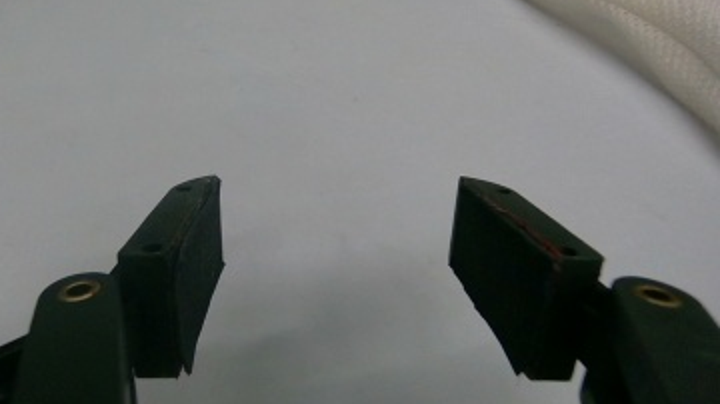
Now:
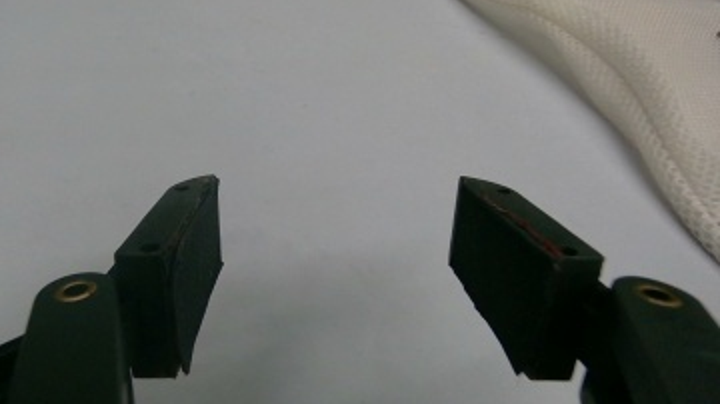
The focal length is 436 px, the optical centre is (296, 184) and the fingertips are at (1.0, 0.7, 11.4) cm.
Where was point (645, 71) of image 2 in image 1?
out of view
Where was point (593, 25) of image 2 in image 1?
[664, 4]
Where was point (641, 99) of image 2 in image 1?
out of view
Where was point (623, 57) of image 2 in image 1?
[701, 35]
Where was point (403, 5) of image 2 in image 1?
out of view
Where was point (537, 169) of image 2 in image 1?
[601, 158]
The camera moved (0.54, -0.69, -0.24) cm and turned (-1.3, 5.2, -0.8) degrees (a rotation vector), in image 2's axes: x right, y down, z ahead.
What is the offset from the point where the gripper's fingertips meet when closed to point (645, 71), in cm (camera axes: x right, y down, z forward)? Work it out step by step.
Same point in image 1: out of view, so can't triangulate
Estimated depth ≈ 21.9 cm
Right of the camera ≈ 17.7 cm
Down from the camera ≈ -5.8 cm
Offset = (right, down, depth) - fingertips = (17.7, -5.8, 21.9) - (1.0, 0.7, 11.4) = (16.7, -6.5, 10.5) cm
Between the fingers? no
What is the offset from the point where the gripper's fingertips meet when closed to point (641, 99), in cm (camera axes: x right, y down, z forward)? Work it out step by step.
Same point in image 1: out of view, so can't triangulate
Estimated depth ≈ 21.8 cm
Right of the camera ≈ 17.5 cm
Down from the camera ≈ -4.3 cm
Offset = (right, down, depth) - fingertips = (17.5, -4.3, 21.8) - (1.0, 0.7, 11.4) = (16.5, -5.0, 10.4) cm
Between the fingers? no
